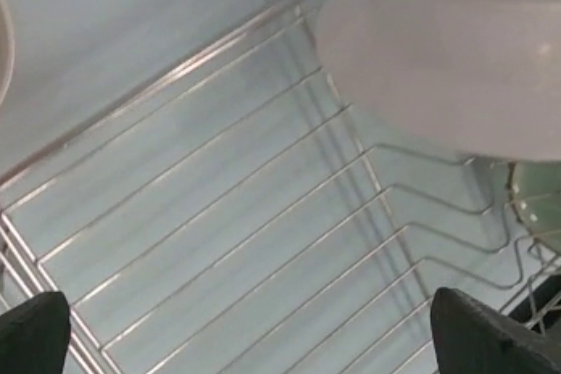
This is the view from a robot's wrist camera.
end effector lateral offset to the white shallow plate seen at column 552, row 18: 0.12 metres to the right
fingers to the white shallow plate seen at column 552, row 18 forward along the tool axis: 0.13 metres
